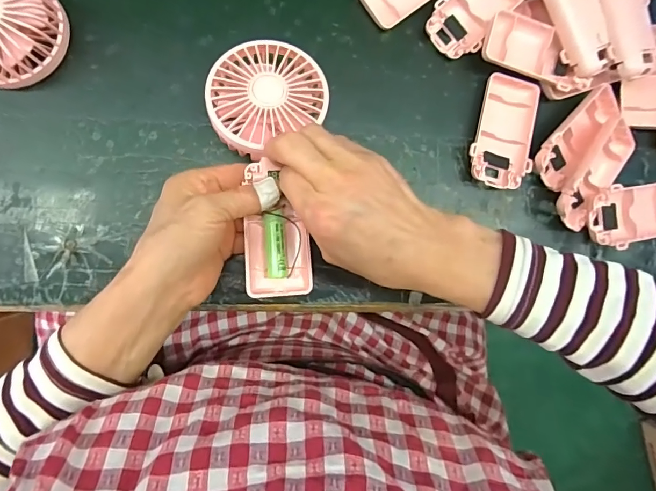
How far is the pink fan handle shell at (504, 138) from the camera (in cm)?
36.1
